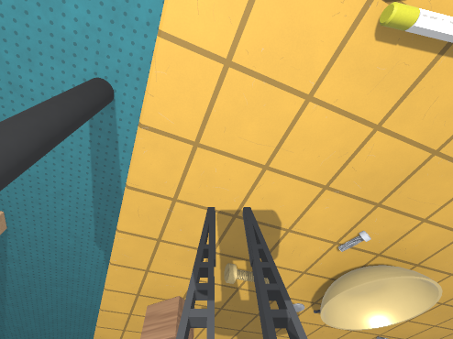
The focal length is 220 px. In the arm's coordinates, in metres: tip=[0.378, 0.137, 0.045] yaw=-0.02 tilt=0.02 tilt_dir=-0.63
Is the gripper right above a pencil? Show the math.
Pencil: at (443, 27)
Going straight down, the gripper lands at: (224, 173)
Gap right in the picture ≈ 0.106 m
Gap up in the picture ≈ 0.095 m
Picture right, in the arm's axes = (cos(yaw), sin(yaw)) = (cos(-0.02), sin(-0.02)) = (1.000, -0.020)
Picture up, in the arm's axes = (-sin(yaw), cos(yaw)) = (0.020, 1.000)
Move = gap right × picture right + gap up × picture up = 0.106 × (1.000, -0.020) + 0.095 × (0.020, 1.000) = (0.108, 0.093) m
Target = tip + move = (0.378, 0.137) + (0.108, 0.093) = (0.486, 0.230) m
Distance to move = √(0.108² + 0.093²) = 0.143 m
Lined up (within 0.02 m)? 0.143 ≥ 0.02, so no
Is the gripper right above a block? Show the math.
Block: at (162, 325)
Going straight down, the gripper lands at: (224, 173)
Gap right in the picture ≈ -0.068 m
Gap up in the picture ≈ -0.195 m
Picture right, in the arm's axes = (cos(yaw), sin(yaw)) = (cos(-0.02), sin(-0.02)) = (1.000, -0.020)
Picture up, in the arm's axes = (-sin(yaw), cos(yaw)) = (0.020, 1.000)
Move = gap right × picture right + gap up × picture up = -0.068 × (1.000, -0.020) + (-0.195) × (0.020, 1.000) = (-0.072, -0.194) m
Target = tip + move = (0.378, 0.137) + (-0.072, -0.194) = (0.306, -0.057) m
Distance to move = √((-0.072)² + (-0.194)²) = 0.207 m
Lined up (within 0.02 m)? 0.207 ≥ 0.02, so no
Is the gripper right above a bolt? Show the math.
Bolt: at (238, 274)
Going straight down, the gripper lands at: (224, 173)
Gap right in the picture ≈ 0.018 m
Gap up in the picture ≈ -0.121 m
Picture right, in the arm's axes = (cos(yaw), sin(yaw)) = (cos(-0.02), sin(-0.02)) = (1.000, -0.020)
Picture up, in the arm's axes = (-sin(yaw), cos(yaw)) = (0.020, 1.000)
Move = gap right × picture right + gap up × picture up = 0.018 × (1.000, -0.020) + (-0.121) × (0.020, 1.000) = (0.016, -0.121) m
Target = tip + move = (0.378, 0.137) + (0.016, -0.121) = (0.394, 0.016) m
Distance to move = √(0.016² + (-0.121)²) = 0.122 m
Lined up (within 0.02 m)? 0.122 ≥ 0.02, so no
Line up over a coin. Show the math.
Coin: at (298, 307)
Going straight down, the gripper lands at: (224, 173)
Gap right in the picture ≈ 0.106 m
Gap up in the picture ≈ -0.219 m
Picture right, in the arm's axes = (cos(yaw), sin(yaw)) = (cos(-0.02), sin(-0.02)) = (1.000, -0.020)
Picture up, in the arm's axes = (-sin(yaw), cos(yaw)) = (0.020, 1.000)
Move = gap right × picture right + gap up × picture up = 0.106 × (1.000, -0.020) + (-0.219) × (0.020, 1.000) = (0.102, -0.221) m
Target = tip + move = (0.378, 0.137) + (0.102, -0.221) = (0.480, -0.084) m
Distance to move = √(0.102² + (-0.221)²) = 0.243 m
Lined up to begin with (within 0.02 m)? 0.243 ≥ 0.02, so no
